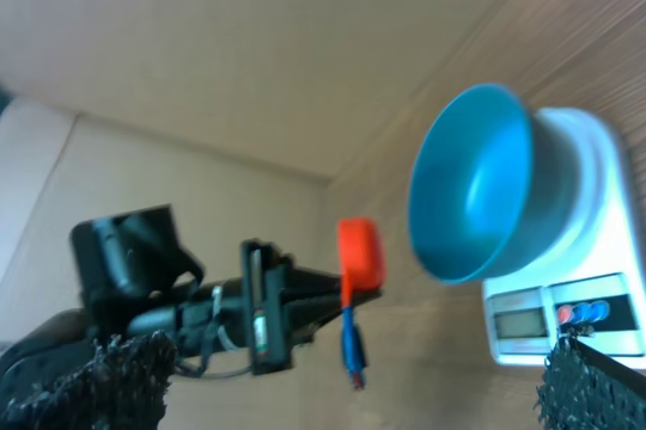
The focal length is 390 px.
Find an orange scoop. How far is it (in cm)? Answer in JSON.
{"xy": [361, 264], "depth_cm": 29.1}
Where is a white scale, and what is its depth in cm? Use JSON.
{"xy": [585, 286], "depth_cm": 28.9}
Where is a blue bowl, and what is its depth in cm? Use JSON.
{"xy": [492, 186], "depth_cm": 38.0}
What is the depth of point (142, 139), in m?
0.88
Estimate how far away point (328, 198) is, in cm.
106.9
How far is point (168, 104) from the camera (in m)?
0.80
